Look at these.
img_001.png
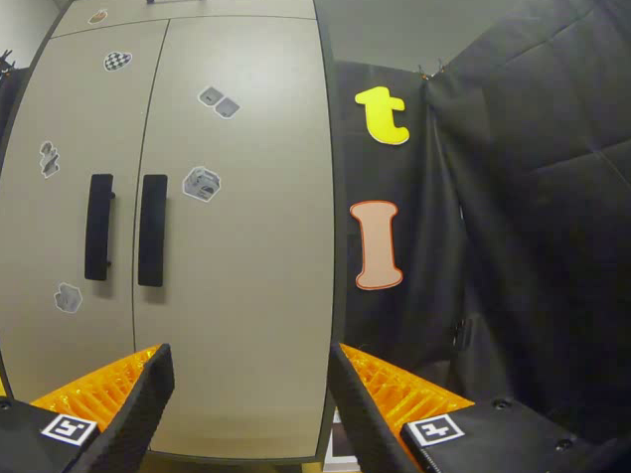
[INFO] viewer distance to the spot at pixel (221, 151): 37 centimetres
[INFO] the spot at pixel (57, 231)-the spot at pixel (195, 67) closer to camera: The spot at pixel (57, 231)
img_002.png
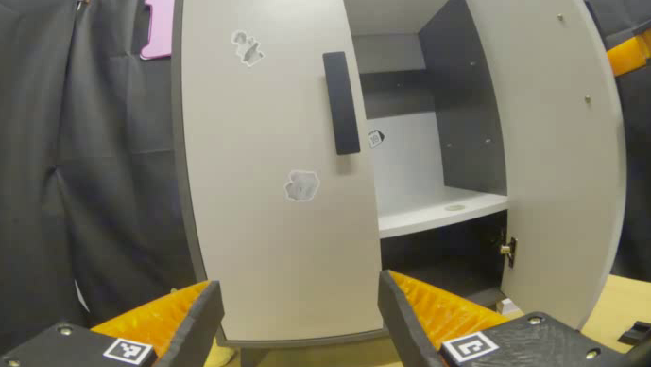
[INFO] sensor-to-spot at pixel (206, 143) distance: 41 centimetres
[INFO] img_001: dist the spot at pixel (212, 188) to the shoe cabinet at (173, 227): 7 centimetres
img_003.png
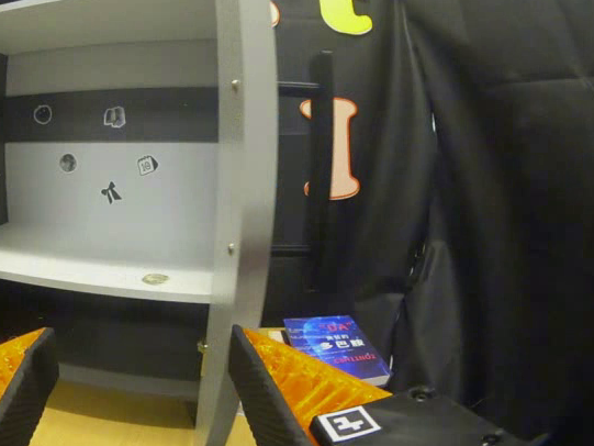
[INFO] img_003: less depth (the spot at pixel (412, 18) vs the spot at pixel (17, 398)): The spot at pixel (17, 398)
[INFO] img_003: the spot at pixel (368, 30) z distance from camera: 70 centimetres
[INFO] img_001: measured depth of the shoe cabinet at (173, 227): 36 centimetres
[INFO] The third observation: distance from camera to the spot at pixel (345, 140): 75 centimetres
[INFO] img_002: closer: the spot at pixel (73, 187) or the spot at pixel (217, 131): The spot at pixel (217, 131)
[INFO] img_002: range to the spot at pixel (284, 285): 44 centimetres
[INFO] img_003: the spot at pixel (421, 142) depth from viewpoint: 78 centimetres
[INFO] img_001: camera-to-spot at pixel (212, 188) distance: 37 centimetres
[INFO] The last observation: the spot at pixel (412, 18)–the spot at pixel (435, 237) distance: 59 centimetres
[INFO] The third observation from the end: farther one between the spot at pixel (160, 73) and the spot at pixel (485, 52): The spot at pixel (485, 52)
